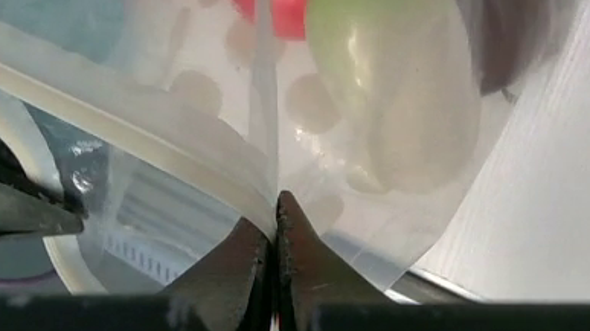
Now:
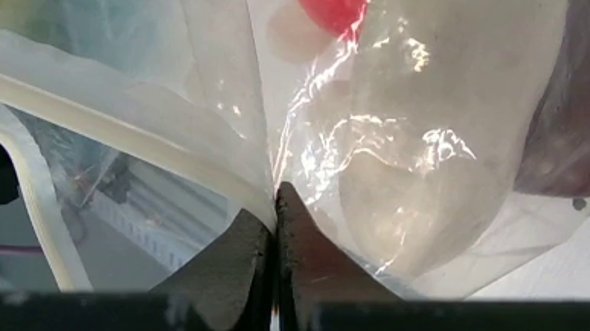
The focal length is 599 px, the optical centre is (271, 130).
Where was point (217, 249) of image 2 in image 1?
on the gripper
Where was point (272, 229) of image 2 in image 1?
on the gripper
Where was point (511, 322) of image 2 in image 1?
on the gripper
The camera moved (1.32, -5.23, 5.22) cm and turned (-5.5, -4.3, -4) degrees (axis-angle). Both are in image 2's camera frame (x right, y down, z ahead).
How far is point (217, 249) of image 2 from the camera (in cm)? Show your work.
Match in image 1: it moves with the camera, so can't triangulate
Depth ≈ 10.6 cm
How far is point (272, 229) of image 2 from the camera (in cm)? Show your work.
Match in image 1: it moves with the camera, so can't triangulate
Depth ≈ 12.3 cm
